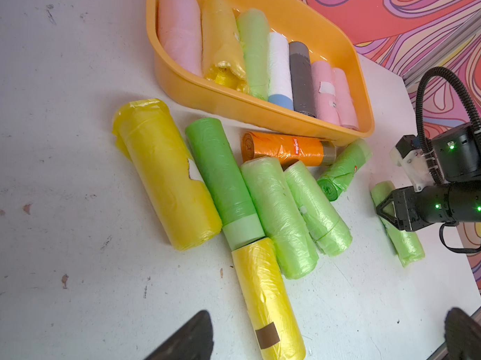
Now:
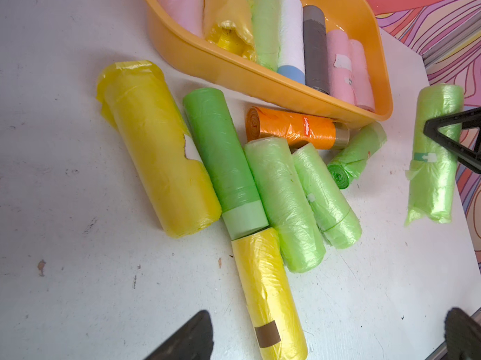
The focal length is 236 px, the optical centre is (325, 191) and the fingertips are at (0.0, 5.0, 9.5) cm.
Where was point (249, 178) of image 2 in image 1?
[246, 194]
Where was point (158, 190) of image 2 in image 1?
[166, 208]
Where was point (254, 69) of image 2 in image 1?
[248, 100]
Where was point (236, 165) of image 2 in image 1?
[234, 183]
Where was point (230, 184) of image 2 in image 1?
[229, 200]
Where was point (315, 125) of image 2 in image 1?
[304, 145]
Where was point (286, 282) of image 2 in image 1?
[283, 287]
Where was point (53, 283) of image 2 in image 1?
[74, 295]
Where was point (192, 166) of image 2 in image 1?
[195, 185]
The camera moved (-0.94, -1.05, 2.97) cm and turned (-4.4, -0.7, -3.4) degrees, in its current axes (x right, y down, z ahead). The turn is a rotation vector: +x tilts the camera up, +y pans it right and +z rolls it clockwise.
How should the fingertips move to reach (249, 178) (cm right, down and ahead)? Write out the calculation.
Same point in image 1: (246, 194)
Lens distortion: small
Without the rotation = (246, 194) rotated by (4.4, 0.7, 3.4) degrees = (249, 171)
Disparity in y = 171 - 178 = -7 px, too small to triangulate
Depth by eye: about 24.9 cm
Right of the camera = (x - centre x) * depth / focal length = (249 - 325) * 24.9 / 236 = -8.0 cm
Down from the camera = (y - centre y) * depth / focal length = (178 - 191) * 24.9 / 236 = -1.4 cm
From the fingertips = (right, down, depth) - fingertips = (-8.0, -1.4, 24.9) - (0.0, 5.0, 9.5) = (-8.0, -6.4, 15.4) cm
Between the fingers? no
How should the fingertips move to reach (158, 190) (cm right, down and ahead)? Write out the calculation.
Same point in image 1: (166, 208)
Lens distortion: small
Without the rotation = (166, 208) rotated by (4.4, 0.7, 3.4) degrees = (170, 181)
Disparity in x = 170 - 158 = 12 px
Pixels from centre = 170 - 325 = -155 px
Depth = (focal length * move right - pixels from centre * move ahead) / disparity = (236 * (-0.94) - (-155) * 2.97) / 12 = (-221.84 - (-460.35)) / 12 = 238.51 / 12 = 19.9 cm
Right of the camera = (x - centre x) * depth / focal length = (158 - 325) * 19.9 / 236 = -14.1 cm
Down from the camera = (y - centre y) * depth / focal length = (190 - 191) * 19.9 / 236 = -0.1 cm
From the fingertips = (right, down, depth) - fingertips = (-14.1, -0.1, 19.9) - (0.0, 5.0, 9.5) = (-14.1, -5.1, 10.4) cm
Between the fingers? no
